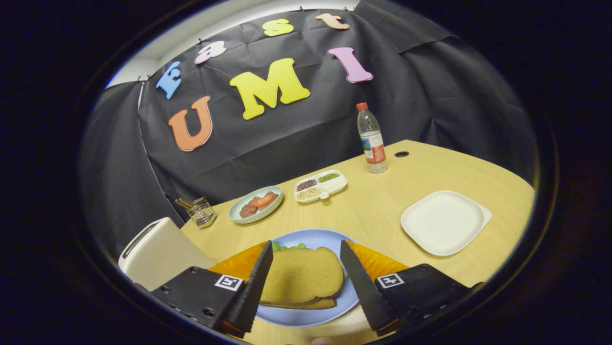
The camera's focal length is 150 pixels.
1. Compared with the bread slice at (301, 278), is the surface at (221, 258) farther from the camera? (Y/N)
Y
2. The bottle at (371, 139) or the surface at (393, 268): which one is farther away from the camera?
the bottle at (371, 139)
3. The surface at (335, 153) closer than the worktop at (382, 211)? (Y/N)
N
4. How far away from the viewer does the surface at (208, 155) sit?
0.683 metres
5. Tell me the distance from the viewpoint to the surface at (357, 93).
0.651 metres
